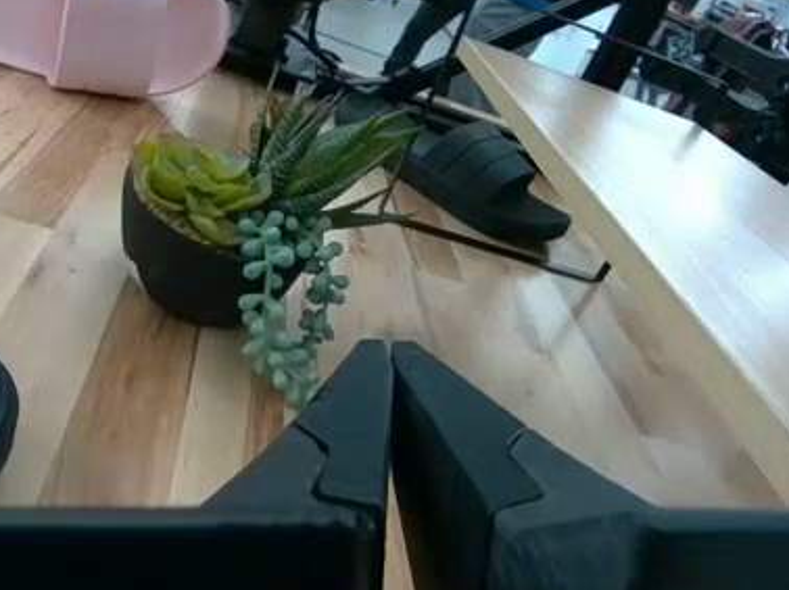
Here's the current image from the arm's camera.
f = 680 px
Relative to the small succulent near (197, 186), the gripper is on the right.
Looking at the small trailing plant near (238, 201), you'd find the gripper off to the right in this shot.
